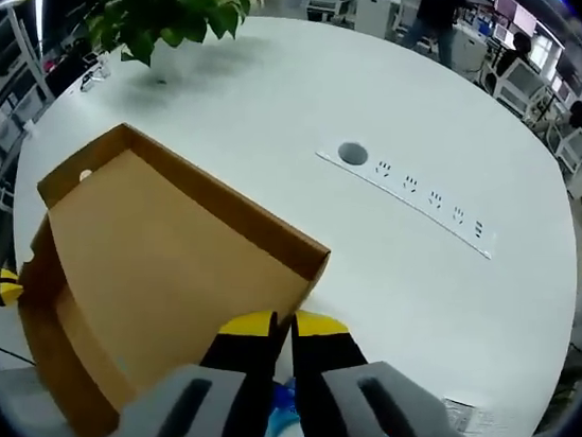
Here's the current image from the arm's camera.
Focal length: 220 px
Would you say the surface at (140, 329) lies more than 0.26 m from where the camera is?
no
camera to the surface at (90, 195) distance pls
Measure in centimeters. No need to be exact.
18 cm
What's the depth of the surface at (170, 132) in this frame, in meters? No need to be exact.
0.32 m
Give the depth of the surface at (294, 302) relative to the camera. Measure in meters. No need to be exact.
0.15 m
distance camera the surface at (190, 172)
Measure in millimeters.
177 mm
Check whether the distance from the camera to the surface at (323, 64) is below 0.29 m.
no
